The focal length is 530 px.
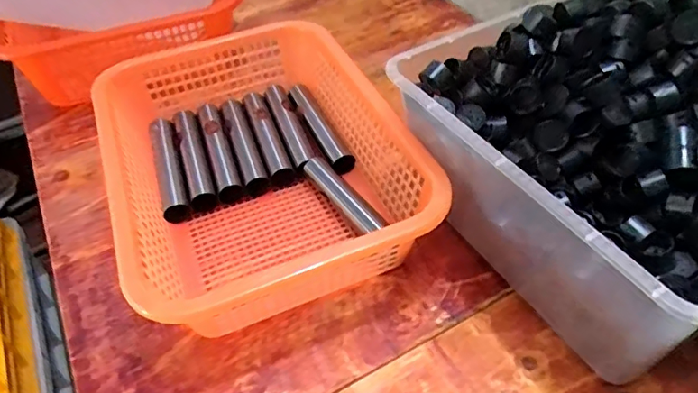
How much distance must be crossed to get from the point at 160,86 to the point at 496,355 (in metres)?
0.43

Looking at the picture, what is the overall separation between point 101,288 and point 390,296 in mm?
258

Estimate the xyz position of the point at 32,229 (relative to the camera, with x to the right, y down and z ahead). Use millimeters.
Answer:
(-819, 85, 1364)

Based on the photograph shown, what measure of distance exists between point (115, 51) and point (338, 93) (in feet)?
0.86

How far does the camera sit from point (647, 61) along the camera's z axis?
0.42 meters

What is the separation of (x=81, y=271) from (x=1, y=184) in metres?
1.12

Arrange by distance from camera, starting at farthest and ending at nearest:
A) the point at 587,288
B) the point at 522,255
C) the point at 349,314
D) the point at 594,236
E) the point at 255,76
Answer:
the point at 255,76 → the point at 349,314 → the point at 522,255 → the point at 587,288 → the point at 594,236

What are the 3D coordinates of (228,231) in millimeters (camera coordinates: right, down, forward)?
(-114, 33, 500)

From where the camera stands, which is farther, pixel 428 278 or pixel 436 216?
pixel 428 278

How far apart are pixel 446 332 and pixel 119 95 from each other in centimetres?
38.7

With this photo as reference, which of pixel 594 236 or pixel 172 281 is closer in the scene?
pixel 594 236

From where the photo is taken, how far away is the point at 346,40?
0.71m

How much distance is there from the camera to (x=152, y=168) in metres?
0.51

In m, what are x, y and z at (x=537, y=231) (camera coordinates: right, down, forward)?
(0.136, 0.025, 0.380)

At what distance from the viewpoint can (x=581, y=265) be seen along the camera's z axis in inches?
14.04

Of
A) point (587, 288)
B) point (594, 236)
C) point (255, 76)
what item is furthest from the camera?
point (255, 76)

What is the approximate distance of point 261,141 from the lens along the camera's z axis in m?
0.55

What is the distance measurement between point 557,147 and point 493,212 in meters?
0.08

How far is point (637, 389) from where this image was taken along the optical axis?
1.243ft

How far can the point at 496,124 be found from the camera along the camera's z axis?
43.1cm

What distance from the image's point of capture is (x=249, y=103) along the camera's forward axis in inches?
23.48

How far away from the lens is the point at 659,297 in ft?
0.89
